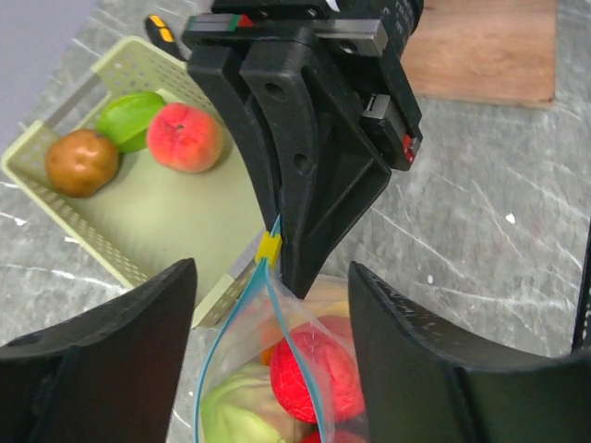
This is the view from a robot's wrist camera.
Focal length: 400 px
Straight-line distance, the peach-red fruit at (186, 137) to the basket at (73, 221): 14.5 centimetres.
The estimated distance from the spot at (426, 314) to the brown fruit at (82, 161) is 42.9 centimetres.
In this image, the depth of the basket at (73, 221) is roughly 40.3 centimetres.
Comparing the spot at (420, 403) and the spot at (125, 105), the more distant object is the spot at (125, 105).
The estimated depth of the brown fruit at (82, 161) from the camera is 42.5 centimetres.
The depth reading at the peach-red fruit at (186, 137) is 41.6 centimetres.
